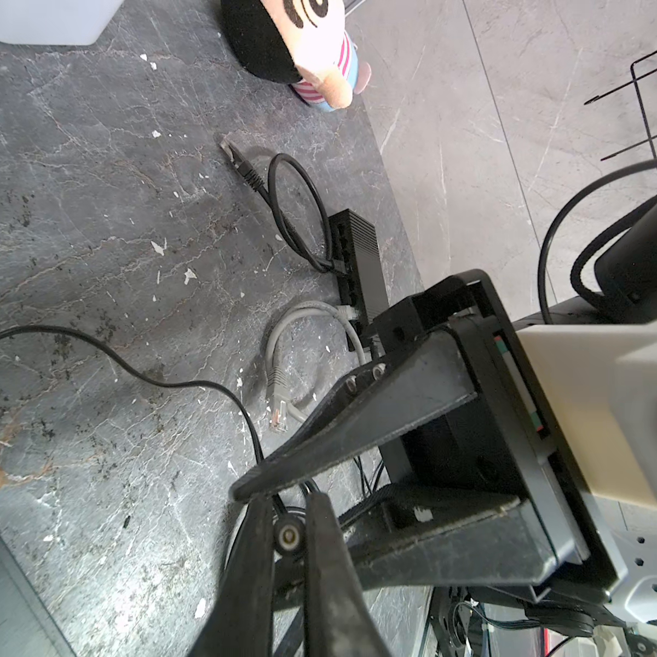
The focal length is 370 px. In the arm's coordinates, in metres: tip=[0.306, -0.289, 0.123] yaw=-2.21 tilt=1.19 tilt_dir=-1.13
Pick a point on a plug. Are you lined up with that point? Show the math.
Plug: at (288, 536)
Going straight down, the gripper lands at: (89, 526)
Offset right in the image ~ -0.010 m, after correcting for the viewing angle (in raw pixels, the point is right of the landing spot)
Offset up in the image ~ -0.003 m
Image right, in the arm's axes = (cos(yaw), sin(yaw)) = (cos(-2.21), sin(-2.21)) = (-0.597, -0.803)
Image up, in the arm's axes = (-sin(yaw), cos(yaw)) = (0.803, -0.597)
Move = offset right * image right + offset up * image up = -0.010 * (-0.597, -0.803) + (-0.003) * (0.803, -0.597) = (0.004, 0.010) m
Goal = tip + move = (0.306, -0.289) + (0.004, 0.010) = (0.310, -0.279) m
Length of the move = sqrt(0.004**2 + 0.010**2) = 0.011 m
Lined up (within 0.02 m)? 0.011 < 0.02, so yes
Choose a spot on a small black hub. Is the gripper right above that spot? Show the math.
Small black hub: at (357, 268)
Going straight down, the gripper lands at: (89, 526)
Offset right in the image ~ 0.201 m
Offset up in the image ~ 0.216 m
Image right, in the arm's axes = (cos(yaw), sin(yaw)) = (cos(-2.21), sin(-2.21)) = (-0.597, -0.803)
Image up, in the arm's axes = (-sin(yaw), cos(yaw)) = (0.803, -0.597)
Move = offset right * image right + offset up * image up = 0.201 * (-0.597, -0.803) + 0.216 * (0.803, -0.597) = (0.053, -0.290) m
Goal = tip + move = (0.306, -0.289) + (0.053, -0.290) = (0.359, -0.579) m
Length of the move = sqrt(0.053**2 + (-0.290)**2) = 0.295 m
Lined up (within 0.02 m)? 0.295 >= 0.02, so no
